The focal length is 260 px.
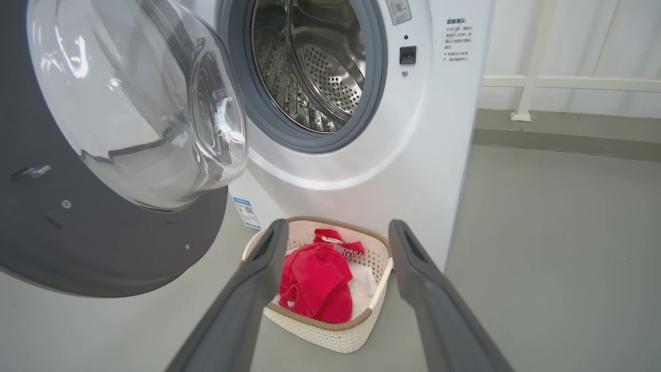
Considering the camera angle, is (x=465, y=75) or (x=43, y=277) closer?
(x=43, y=277)

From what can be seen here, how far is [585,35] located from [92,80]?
1.411m

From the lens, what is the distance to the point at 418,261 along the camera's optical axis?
0.267 feet

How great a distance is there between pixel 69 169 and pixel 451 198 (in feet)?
1.570

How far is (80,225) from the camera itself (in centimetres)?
22.0

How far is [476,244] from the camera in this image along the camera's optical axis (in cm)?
66.4

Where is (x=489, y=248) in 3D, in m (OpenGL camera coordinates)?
(0.406, -0.110, -0.647)

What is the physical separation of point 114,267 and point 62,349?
60.2 centimetres

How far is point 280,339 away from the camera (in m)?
0.533

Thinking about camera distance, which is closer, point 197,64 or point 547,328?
point 197,64

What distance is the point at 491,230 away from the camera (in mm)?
694

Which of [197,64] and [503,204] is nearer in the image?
[197,64]

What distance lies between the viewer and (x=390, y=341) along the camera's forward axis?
0.497 m

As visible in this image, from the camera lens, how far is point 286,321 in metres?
0.465

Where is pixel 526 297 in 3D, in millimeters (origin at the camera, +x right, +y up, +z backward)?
(413, -195, -526)

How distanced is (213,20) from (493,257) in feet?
2.584

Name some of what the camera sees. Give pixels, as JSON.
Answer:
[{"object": "steel drum", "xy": [314, 66]}]

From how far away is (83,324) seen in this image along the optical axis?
0.622 meters
